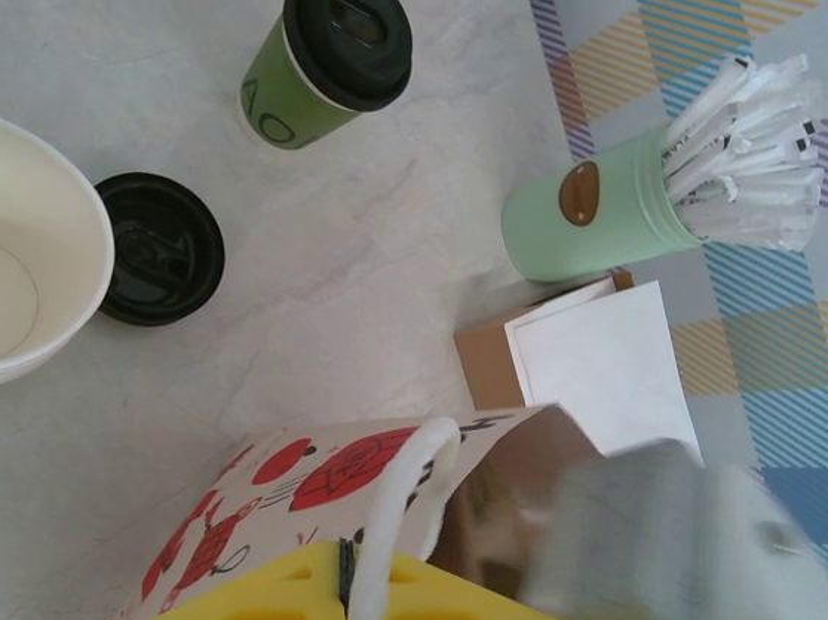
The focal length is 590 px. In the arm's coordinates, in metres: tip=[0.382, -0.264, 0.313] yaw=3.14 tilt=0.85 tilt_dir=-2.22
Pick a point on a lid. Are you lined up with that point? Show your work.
Lid: at (161, 248)
Spot straight below the gripper: (57, 502)
Error right in the picture ≈ 0.044 m
Error up in the picture ≈ 0.153 m
Picture right, in the arm's axes = (cos(yaw), sin(yaw)) = (cos(3.14), sin(3.14)) = (-1.000, 0.002)
Picture up, in the arm's axes = (-sin(yaw), cos(yaw)) = (-0.002, -1.000)
Move = error right * picture right + error up * picture up = 0.044 * (-1.000, 0.002) + 0.153 * (-0.002, -1.000) = (-0.044, -0.153) m
New position = tip + move = (0.382, -0.264) + (-0.044, -0.153) = (0.338, -0.417) m
Distance to move = sqrt((-0.044)^2 + (-0.153)^2) = 0.159 m
Lined up (within 0.02 m)? 0.159 >= 0.02, so no
